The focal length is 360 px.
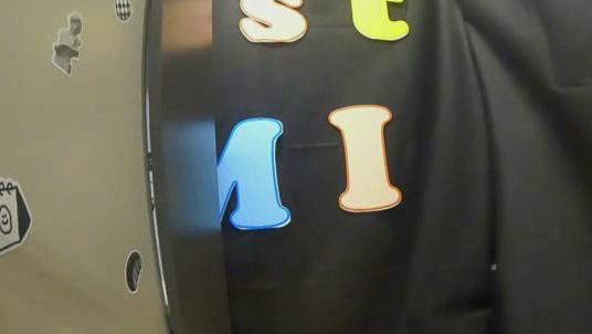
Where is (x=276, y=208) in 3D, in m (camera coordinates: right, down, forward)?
(-0.046, 0.113, 0.846)

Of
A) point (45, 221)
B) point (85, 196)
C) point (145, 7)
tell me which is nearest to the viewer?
point (45, 221)

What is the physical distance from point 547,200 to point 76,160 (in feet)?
3.008

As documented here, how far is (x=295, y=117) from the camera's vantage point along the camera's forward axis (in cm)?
89.8

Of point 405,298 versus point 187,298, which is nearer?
point 187,298

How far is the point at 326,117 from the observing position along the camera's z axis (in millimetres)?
907

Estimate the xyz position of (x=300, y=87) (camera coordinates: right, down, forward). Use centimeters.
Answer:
(1.6, -23.8, 91.3)

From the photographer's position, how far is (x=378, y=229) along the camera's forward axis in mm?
873

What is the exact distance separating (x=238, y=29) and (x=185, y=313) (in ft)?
2.754

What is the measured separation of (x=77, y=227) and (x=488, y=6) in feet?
3.753

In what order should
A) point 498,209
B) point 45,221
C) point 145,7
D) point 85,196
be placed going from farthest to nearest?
point 498,209, point 145,7, point 85,196, point 45,221

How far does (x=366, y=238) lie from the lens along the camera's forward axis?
2.851 ft

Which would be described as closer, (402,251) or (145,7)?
(145,7)

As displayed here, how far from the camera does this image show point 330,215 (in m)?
0.871

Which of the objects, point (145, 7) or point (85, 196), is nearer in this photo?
point (85, 196)

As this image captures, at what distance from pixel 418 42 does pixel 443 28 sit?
107mm

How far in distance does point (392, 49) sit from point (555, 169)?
1.877 ft

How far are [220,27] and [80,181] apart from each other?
2.709 ft

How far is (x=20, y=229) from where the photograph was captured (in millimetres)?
159

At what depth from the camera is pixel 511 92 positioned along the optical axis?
805 mm

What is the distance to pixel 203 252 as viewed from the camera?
0.519m

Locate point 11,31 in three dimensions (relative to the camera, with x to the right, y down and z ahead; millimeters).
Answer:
(-167, -107, 149)

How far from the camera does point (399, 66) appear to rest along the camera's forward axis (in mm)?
948
